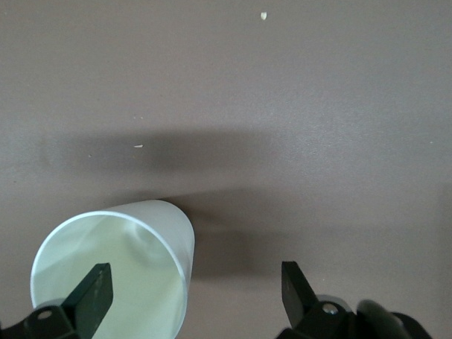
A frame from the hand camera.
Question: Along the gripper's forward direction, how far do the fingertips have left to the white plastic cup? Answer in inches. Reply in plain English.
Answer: Estimated 2.0 inches.

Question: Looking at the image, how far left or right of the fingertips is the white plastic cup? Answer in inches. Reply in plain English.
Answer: Estimate: 1.6 inches to the left.

